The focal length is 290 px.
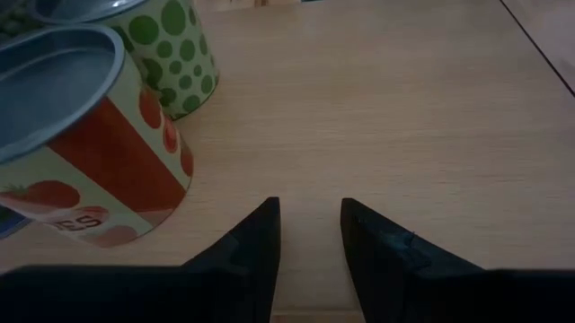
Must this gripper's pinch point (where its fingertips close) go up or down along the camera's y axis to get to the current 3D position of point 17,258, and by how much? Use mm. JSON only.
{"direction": "down", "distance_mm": 19}

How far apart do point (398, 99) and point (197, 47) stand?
102mm

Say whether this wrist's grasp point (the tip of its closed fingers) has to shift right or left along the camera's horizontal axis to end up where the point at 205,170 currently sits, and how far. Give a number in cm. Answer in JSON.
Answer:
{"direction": "left", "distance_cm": 4.8}

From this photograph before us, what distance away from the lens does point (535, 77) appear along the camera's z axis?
13.9 cm

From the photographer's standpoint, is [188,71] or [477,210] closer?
[477,210]

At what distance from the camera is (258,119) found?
144 millimetres

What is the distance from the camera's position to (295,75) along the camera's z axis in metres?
0.158

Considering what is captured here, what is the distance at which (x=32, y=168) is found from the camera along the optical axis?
0.076m

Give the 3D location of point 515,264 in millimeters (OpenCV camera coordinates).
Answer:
(74, 33, 95)

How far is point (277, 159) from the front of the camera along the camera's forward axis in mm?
129

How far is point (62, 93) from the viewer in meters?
0.101

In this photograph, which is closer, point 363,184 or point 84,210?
point 84,210

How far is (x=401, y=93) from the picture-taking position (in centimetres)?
14.2

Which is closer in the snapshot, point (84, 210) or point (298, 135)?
point (84, 210)

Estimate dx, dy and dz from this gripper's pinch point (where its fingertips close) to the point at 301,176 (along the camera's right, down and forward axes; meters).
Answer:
(-0.005, -0.014, 0.013)

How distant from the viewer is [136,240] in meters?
0.115

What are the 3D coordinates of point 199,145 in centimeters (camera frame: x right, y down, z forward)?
(-4.3, -0.9, 14.0)

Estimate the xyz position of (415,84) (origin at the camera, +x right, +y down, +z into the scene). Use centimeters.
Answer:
(6.3, -4.0, 14.5)

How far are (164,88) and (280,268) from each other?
101 mm

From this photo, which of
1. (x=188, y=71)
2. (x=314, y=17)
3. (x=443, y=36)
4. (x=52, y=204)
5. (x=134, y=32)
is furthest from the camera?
(x=314, y=17)

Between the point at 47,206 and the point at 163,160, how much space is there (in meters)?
0.038

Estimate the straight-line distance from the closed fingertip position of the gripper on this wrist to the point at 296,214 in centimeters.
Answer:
0.8

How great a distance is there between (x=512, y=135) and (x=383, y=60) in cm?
7.2

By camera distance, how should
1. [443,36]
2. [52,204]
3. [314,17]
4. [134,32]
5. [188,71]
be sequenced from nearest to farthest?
[52,204] < [134,32] < [188,71] < [443,36] < [314,17]

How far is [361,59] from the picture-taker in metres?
0.160

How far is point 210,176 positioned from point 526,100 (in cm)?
14.8

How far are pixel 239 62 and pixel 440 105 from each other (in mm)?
112
